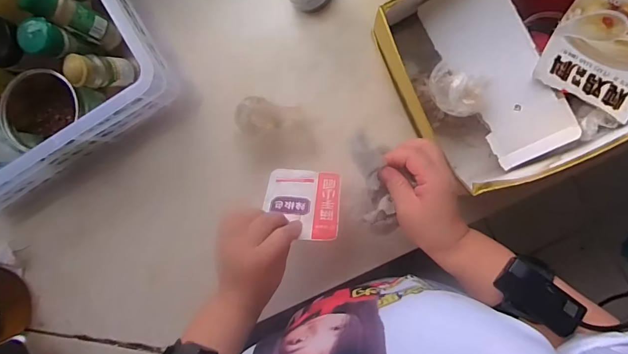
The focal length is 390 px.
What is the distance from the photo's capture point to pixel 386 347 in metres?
0.292

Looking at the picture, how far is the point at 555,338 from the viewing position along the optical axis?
337 millimetres

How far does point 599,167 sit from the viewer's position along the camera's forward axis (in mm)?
1115

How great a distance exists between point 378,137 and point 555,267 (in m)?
0.990

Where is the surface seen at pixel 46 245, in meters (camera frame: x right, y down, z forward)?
(-0.393, 0.100, 0.586)

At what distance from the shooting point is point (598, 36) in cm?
42.7

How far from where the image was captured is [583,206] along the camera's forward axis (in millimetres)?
1158

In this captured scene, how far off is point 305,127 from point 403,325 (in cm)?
31.3

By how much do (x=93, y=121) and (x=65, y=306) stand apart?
1.044 ft

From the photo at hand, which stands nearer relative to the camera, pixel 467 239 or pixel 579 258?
pixel 467 239

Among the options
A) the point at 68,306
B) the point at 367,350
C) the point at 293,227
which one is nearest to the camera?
the point at 367,350

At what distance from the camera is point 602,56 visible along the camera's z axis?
43.3 cm

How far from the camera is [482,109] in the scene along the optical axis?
460 millimetres

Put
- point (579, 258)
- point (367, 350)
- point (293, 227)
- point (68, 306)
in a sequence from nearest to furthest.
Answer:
point (367, 350) < point (293, 227) < point (68, 306) < point (579, 258)

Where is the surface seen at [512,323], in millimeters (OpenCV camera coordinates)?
(148, 109, 289)

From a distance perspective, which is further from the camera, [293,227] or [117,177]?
[117,177]

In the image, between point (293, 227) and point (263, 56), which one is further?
point (263, 56)

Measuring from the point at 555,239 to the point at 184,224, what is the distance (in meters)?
1.129

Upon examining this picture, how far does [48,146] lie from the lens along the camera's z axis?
17.07 inches

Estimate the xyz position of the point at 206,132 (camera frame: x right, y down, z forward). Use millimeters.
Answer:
(-150, -63, 552)

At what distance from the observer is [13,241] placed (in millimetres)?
577

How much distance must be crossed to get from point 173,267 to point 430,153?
0.402 m

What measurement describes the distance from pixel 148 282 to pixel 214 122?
0.257 meters
